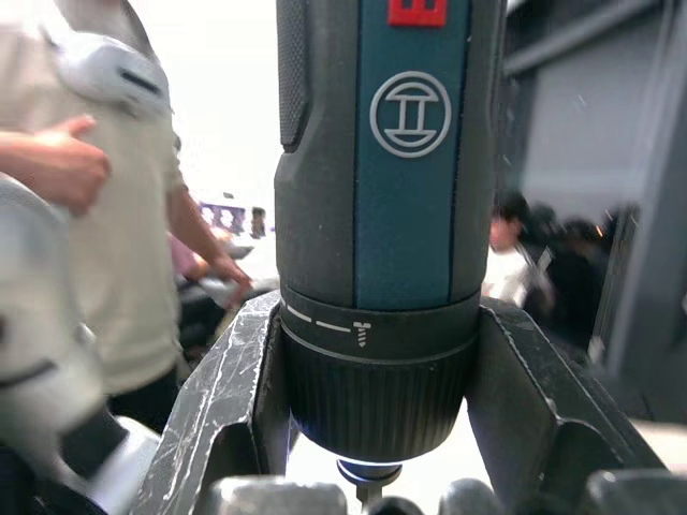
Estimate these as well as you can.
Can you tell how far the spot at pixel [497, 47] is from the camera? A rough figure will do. 6 cm
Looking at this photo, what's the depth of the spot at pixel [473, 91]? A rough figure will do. 6 cm
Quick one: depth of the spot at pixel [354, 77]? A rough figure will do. 6 cm
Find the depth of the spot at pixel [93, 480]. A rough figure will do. 25 cm
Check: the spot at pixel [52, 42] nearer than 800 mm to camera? yes
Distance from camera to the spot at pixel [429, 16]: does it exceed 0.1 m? no
